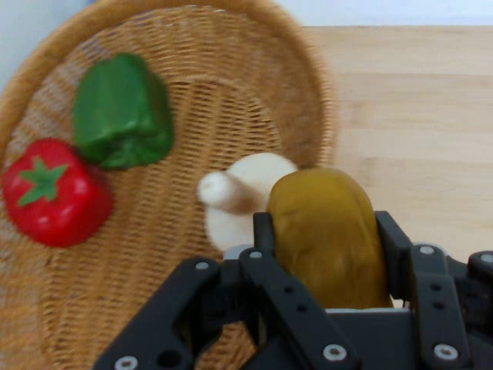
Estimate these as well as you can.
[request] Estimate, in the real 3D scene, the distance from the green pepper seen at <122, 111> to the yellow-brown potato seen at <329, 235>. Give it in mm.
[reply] About 219 millimetres.
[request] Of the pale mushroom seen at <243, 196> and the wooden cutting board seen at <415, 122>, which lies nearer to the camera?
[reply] The pale mushroom.
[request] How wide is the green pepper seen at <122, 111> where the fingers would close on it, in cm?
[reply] About 8.1 centimetres.
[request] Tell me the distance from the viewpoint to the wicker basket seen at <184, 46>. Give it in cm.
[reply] About 40.3 centimetres.
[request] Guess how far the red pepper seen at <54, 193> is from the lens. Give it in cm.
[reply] About 33.2 centimetres.
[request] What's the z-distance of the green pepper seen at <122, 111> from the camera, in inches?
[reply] About 13.3 inches.
